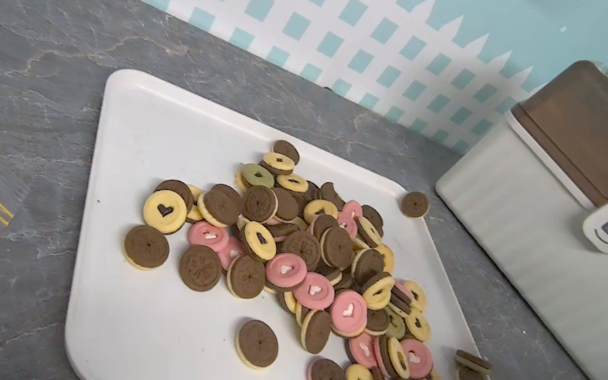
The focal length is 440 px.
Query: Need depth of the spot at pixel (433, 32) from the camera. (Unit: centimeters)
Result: around 68.7 cm
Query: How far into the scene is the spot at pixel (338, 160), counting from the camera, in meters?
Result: around 0.510 m
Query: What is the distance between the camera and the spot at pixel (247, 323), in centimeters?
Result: around 29.9 cm
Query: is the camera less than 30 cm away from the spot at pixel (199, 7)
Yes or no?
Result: no
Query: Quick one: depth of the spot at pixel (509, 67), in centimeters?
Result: around 77.6 cm
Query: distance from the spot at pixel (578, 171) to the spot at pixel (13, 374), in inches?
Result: around 22.7 in
